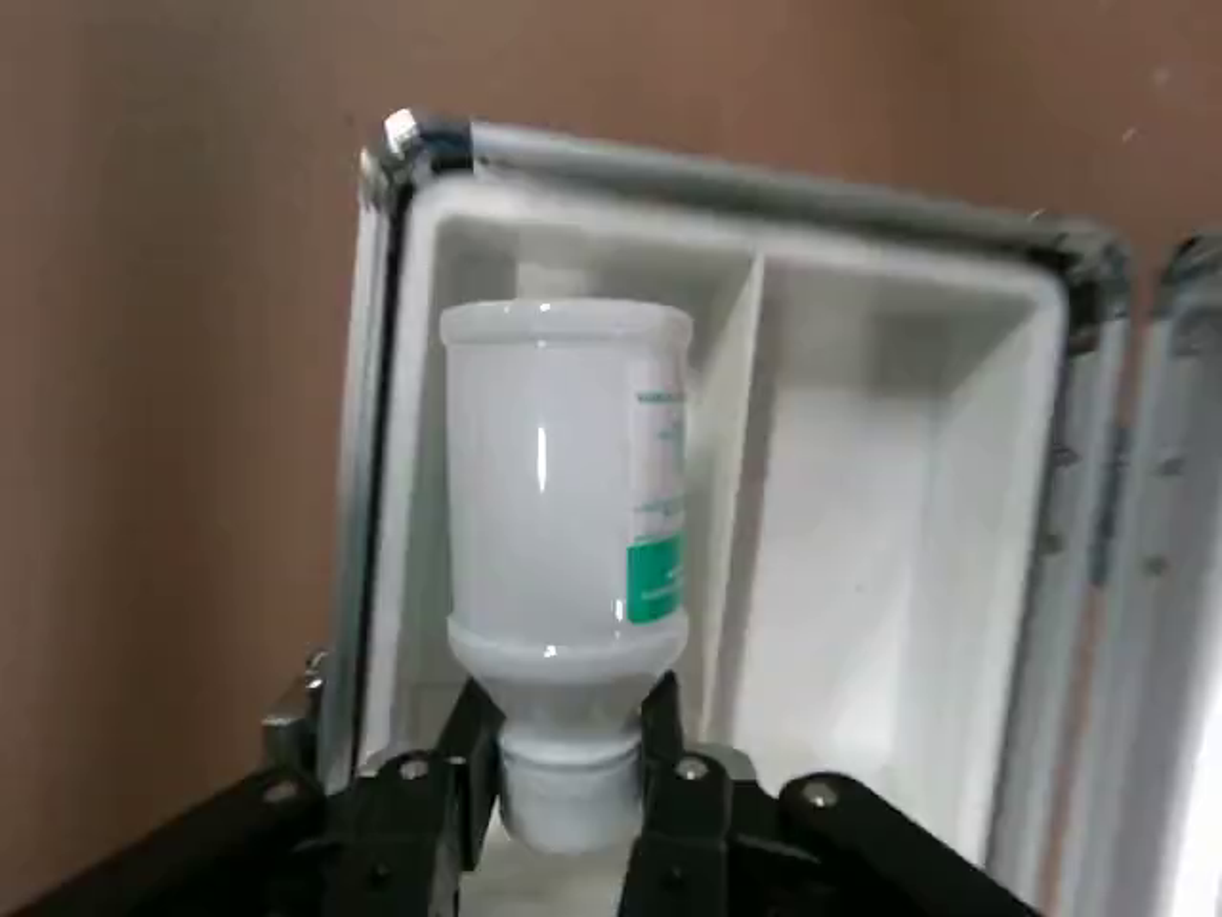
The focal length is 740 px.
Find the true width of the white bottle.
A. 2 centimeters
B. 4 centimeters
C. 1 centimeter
B.
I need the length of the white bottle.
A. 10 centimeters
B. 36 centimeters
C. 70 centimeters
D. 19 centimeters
A.
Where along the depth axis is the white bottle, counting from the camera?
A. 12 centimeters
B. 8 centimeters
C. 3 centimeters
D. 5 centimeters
A.
